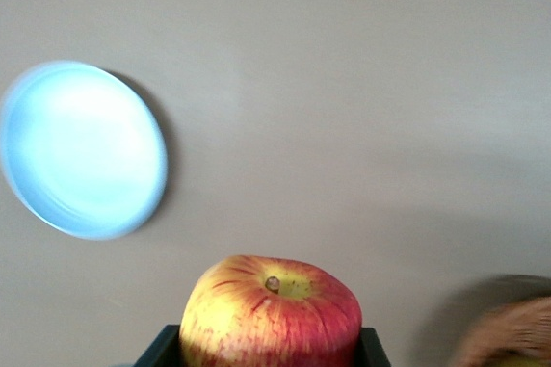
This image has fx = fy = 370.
Between the plate and the apple near (269,332), the one more in the foreground is the apple.
The width across the plate works out to 22.7 centimeters.
